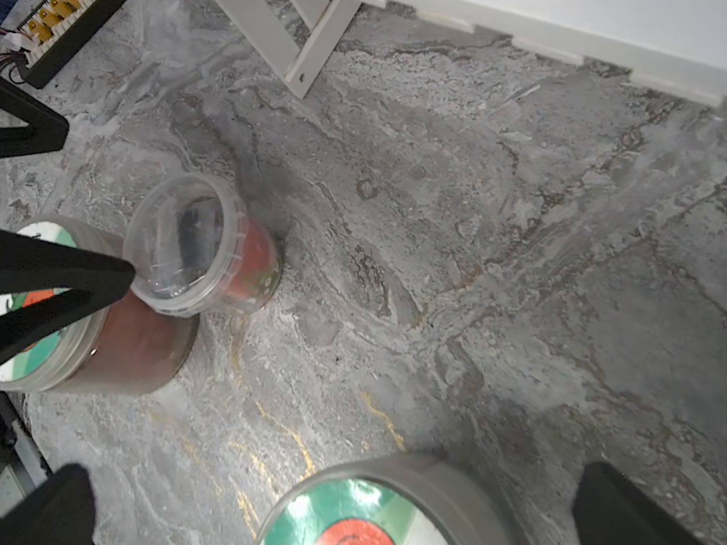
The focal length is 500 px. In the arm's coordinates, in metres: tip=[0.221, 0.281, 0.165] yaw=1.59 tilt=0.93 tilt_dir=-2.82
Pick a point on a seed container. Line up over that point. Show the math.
Seed container: at (190, 243)
Going straight down, the gripper lands at: (470, 466)
Offset right in the picture ≈ -0.121 m
Offset up in the picture ≈ 0.094 m
Picture right, in the arm's axes = (cos(yaw), sin(yaw)) = (cos(1.59), sin(1.59)) = (-0.019, 1.000)
Picture up, in the arm's axes = (-sin(yaw), cos(yaw)) = (-1.000, -0.019)
Move = offset right * picture right + offset up * picture up = -0.121 * (-0.019, 1.000) + 0.094 * (-1.000, -0.019) = (-0.092, -0.123) m
New position = tip + move = (0.221, 0.281) + (-0.092, -0.123) = (0.129, 0.158) m
Distance to move = sqrt((-0.092)^2 + (-0.123)^2) = 0.154 m
Lined up to begin with (within 0.02 m)? 0.154 >= 0.02, so no
